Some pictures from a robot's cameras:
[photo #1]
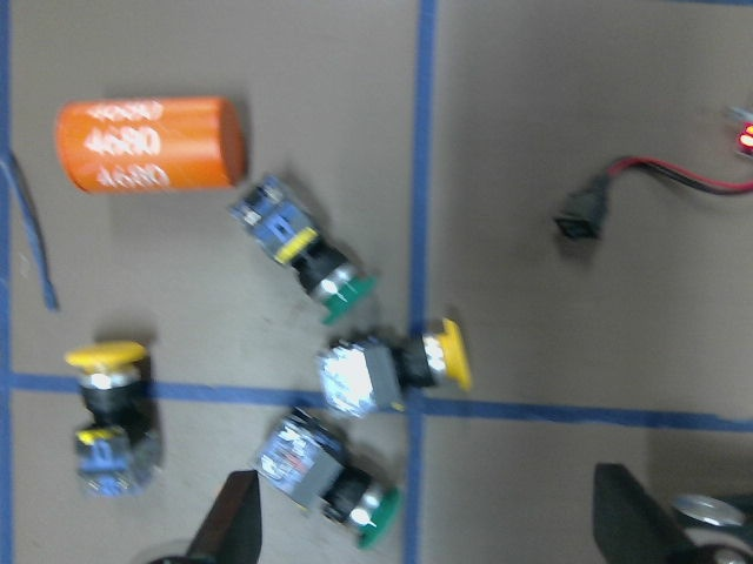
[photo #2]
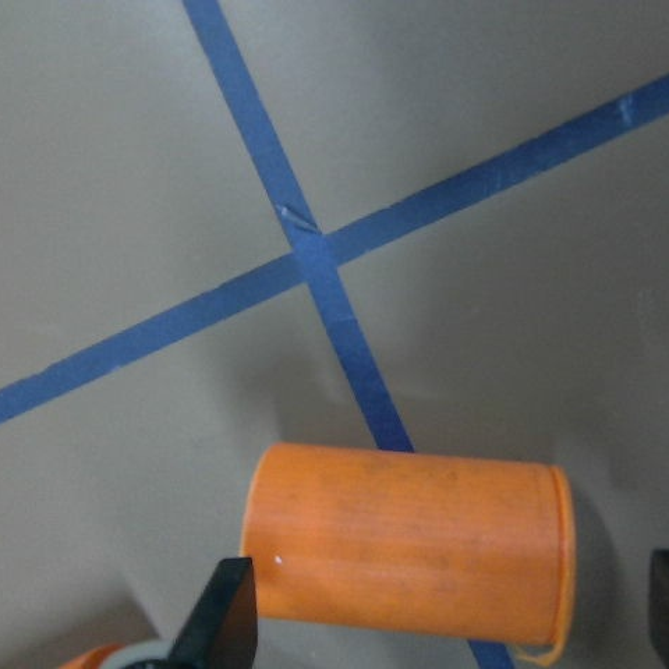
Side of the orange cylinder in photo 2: right.
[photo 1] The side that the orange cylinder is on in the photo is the left.
